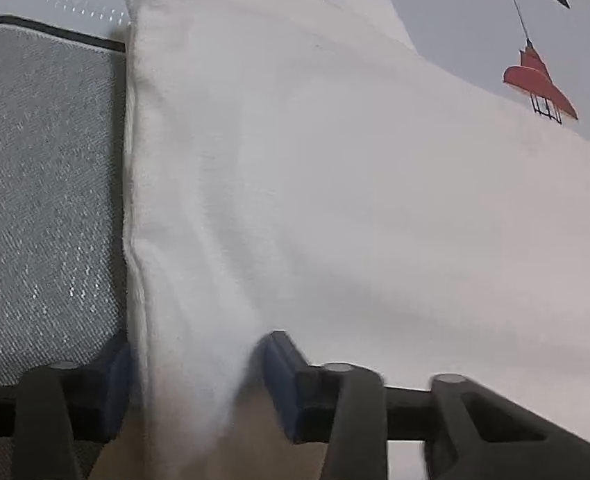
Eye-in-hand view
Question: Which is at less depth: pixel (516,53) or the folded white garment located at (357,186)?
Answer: The folded white garment located at (357,186).

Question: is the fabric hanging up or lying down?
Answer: it's lying down, spread out over the surface.

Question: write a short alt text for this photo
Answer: a close view from above of pale fabric on a surface, with dark gripper fingers along the bottom edge.

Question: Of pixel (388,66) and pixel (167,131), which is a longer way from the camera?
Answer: Pixel (388,66).

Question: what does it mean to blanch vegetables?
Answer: boil briefly, then chill in ice water

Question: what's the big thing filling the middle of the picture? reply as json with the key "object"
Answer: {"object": "white cloth"}

